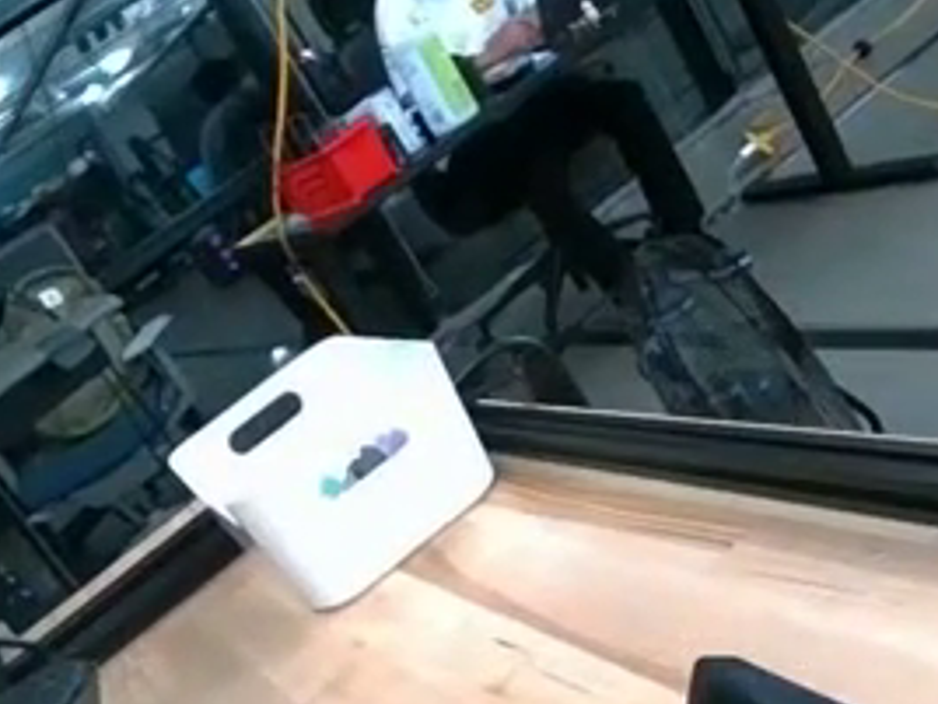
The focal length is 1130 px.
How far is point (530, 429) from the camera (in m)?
0.63
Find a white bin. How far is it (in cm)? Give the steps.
Position in the image: (372, 453)
Edge pixels: (247, 537), (449, 380)
Size in the image = sqrt((449 - 247)^2 + (537 - 380)^2) = 256 px
Actual size ≈ 13.4 cm
Depth = focal length * actual size / size in the image = 1130 * 13.4 / 256 = 59.1 cm
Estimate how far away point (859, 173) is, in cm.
308.9
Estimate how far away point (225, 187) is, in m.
4.36
